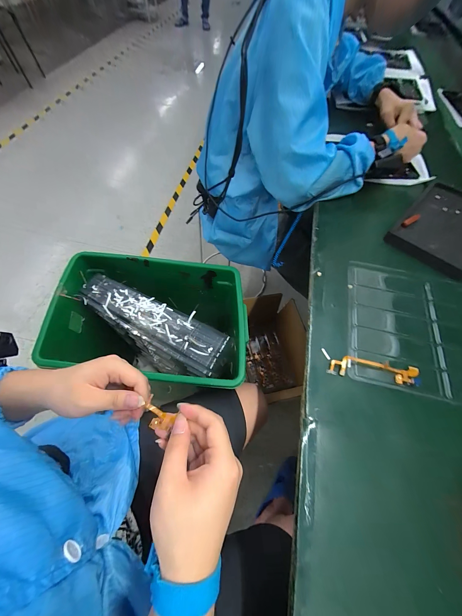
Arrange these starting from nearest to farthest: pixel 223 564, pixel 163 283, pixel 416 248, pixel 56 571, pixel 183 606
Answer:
pixel 183 606 < pixel 56 571 < pixel 223 564 < pixel 416 248 < pixel 163 283

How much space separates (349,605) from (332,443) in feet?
0.47

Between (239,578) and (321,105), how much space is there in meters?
0.85

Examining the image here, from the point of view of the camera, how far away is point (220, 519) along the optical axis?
0.589 ft

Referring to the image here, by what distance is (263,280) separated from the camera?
1.29 m

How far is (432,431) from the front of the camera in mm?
311

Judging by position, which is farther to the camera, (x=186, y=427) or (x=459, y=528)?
(x=459, y=528)

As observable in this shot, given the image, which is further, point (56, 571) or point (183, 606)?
point (56, 571)

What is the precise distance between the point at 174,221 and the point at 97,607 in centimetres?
162.7

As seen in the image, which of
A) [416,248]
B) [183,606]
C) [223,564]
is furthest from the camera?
[416,248]

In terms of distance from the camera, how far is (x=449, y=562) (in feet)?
0.83

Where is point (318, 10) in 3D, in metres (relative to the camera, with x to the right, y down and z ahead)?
(0.159, -0.545, 0.434)

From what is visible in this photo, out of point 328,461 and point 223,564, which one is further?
point 223,564

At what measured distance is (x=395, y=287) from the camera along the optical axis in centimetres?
43.2

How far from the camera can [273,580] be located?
349mm

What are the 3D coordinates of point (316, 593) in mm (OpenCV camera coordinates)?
(87, 291, 237)

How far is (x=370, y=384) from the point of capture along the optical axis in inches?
13.31

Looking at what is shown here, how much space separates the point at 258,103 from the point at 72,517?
29.40 inches

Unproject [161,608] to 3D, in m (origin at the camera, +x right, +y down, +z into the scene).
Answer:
(-0.049, 0.211, 0.164)

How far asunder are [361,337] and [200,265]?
403 mm

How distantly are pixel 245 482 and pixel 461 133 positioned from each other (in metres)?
1.48

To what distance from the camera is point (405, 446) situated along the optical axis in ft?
1.00

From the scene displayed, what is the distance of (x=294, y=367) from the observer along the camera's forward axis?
917 millimetres
